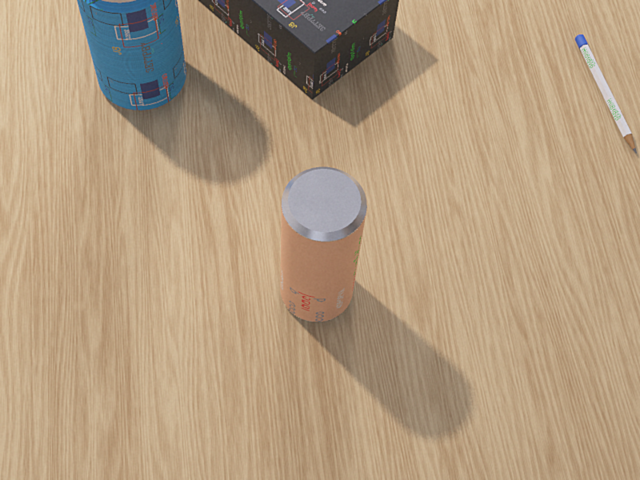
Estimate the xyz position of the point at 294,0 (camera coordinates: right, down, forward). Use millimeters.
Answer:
(-20, -188, 776)

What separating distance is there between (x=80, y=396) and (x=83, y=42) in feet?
1.010

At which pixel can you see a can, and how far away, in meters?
(321,242), 0.601 meters

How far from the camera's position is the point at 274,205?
760mm

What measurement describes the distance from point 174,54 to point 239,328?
8.50 inches

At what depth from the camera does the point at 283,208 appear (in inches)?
23.96

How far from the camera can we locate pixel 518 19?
85.5 centimetres

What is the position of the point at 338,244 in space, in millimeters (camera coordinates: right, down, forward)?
(12, 3, 607)

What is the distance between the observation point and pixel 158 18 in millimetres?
706

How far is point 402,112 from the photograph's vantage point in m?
0.805

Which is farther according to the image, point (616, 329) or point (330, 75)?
point (330, 75)

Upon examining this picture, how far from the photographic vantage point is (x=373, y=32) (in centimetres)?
80.3

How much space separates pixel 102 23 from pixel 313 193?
21.3 cm

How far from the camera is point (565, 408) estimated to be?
2.275ft

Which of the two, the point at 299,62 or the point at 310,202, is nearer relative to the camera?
the point at 310,202

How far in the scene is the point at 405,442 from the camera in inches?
26.68

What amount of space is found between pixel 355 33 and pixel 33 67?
0.265m

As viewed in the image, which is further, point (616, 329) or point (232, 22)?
point (232, 22)
